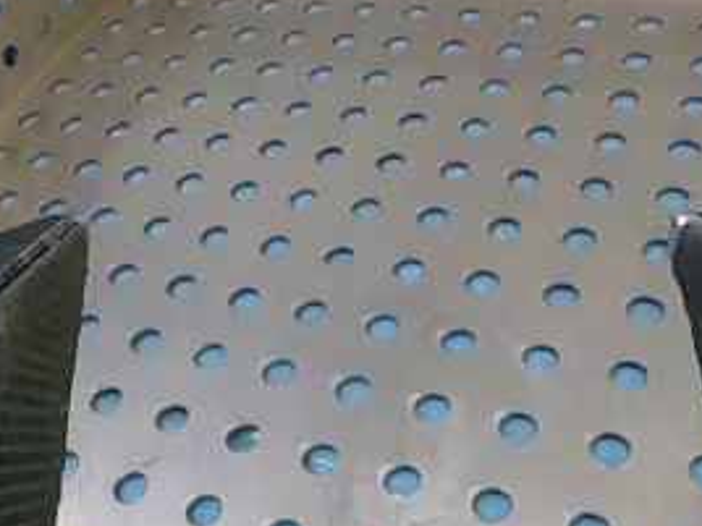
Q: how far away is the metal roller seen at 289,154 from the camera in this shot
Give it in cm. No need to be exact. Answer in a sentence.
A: This photo doesn't show any metal roller.
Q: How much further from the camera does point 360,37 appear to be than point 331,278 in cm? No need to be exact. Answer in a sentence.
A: In this image, point 360,37 is behind point 331,278 by roughly 6 centimeters.
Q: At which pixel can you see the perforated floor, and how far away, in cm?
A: 483,297, 20 centimeters
